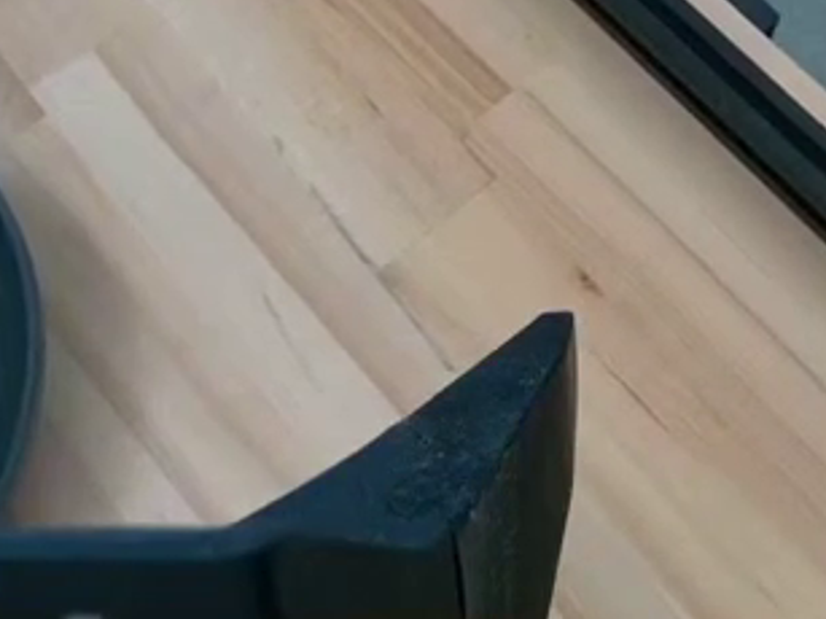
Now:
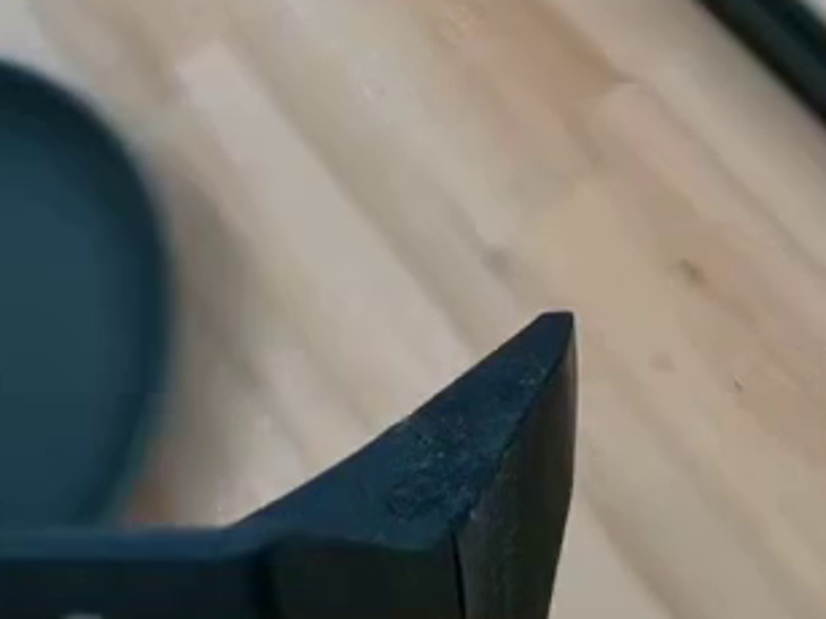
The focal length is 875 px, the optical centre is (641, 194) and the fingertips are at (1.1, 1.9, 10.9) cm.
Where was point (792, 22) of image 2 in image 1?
[681, 29]
